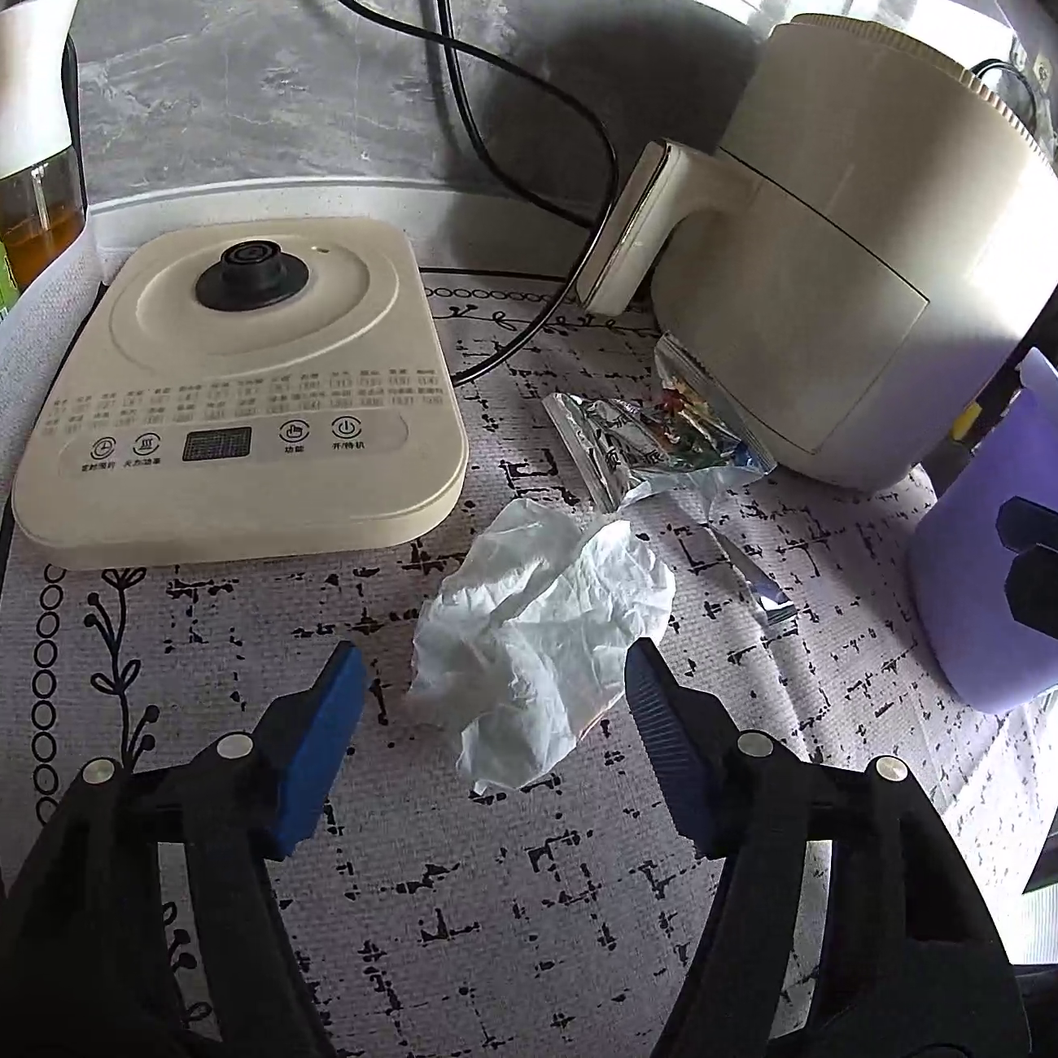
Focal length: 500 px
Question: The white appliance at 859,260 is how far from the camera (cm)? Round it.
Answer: 15cm

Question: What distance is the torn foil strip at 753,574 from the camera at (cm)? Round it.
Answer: 20cm

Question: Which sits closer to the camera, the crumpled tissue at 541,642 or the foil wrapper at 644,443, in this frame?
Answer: The crumpled tissue

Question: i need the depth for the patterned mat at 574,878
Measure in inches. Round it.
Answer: 5in

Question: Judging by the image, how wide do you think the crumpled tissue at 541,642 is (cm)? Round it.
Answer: 7cm

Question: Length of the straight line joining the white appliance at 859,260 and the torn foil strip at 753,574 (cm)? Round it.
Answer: 15cm

